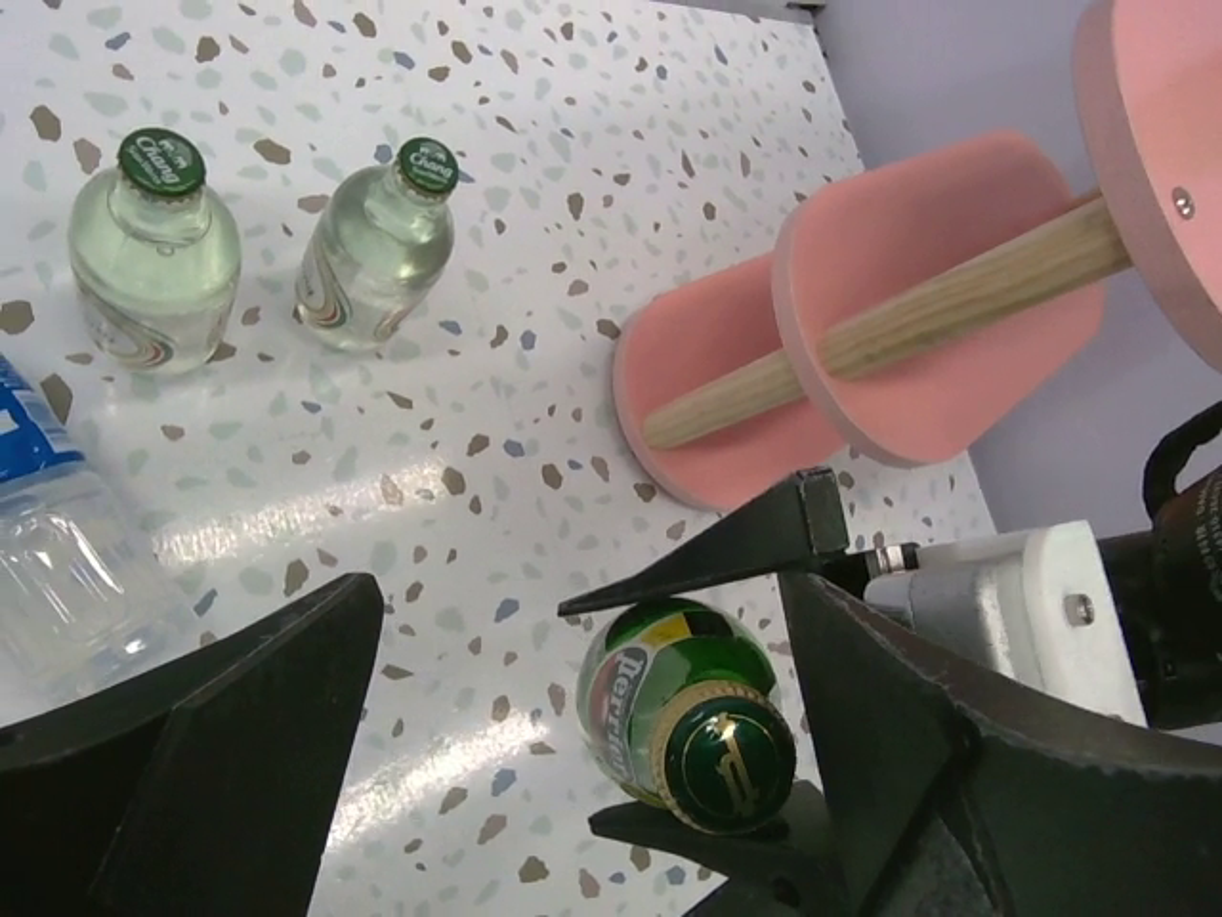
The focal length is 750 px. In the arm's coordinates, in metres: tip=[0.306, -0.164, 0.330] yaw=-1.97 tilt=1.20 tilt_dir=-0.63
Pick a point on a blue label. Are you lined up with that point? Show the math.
Blue label: pixel (35, 444)
Where the gripper would land, going straight down: (302, 653)
Offset right in the picture ≈ -0.129 m
Offset up in the picture ≈ 0.081 m
Picture right, in the arm's axes = (cos(yaw), sin(yaw)) = (cos(-1.97), sin(-1.97)) = (-0.389, -0.921)
Picture up, in the arm's axes = (-sin(yaw), cos(yaw)) = (0.921, -0.389)
Move = offset right × picture right + offset up × picture up = -0.129 × (-0.389, -0.921) + 0.081 × (0.921, -0.389) = (0.125, 0.087) m
Target = tip + move = (0.306, -0.164) + (0.125, 0.087) = (0.431, -0.077) m
Length of the move = √(0.125² + 0.087²) = 0.152 m
Lined up (within 0.02 m)? 0.152 ≥ 0.02, so no
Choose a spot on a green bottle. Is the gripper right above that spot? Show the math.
Green bottle: pixel (680, 721)
Where the gripper would land, going straight down: (302, 653)
Offset right in the picture ≈ 0.036 m
Offset up in the picture ≈ -0.026 m
Picture right, in the arm's axes = (cos(yaw), sin(yaw)) = (cos(-1.97), sin(-1.97)) = (-0.389, -0.921)
Picture up, in the arm's axes = (-sin(yaw), cos(yaw)) = (0.921, -0.389)
Move = offset right × picture right + offset up × picture up = 0.036 × (-0.389, -0.921) + (-0.026) × (0.921, -0.389) = (-0.038, -0.023) m
Target = tip + move = (0.306, -0.164) + (-0.038, -0.023) = (0.268, -0.187) m
Length of the move = √((-0.038)² + (-0.023)²) = 0.044 m
Lined up (within 0.02 m)? 0.044 ≥ 0.02, so no
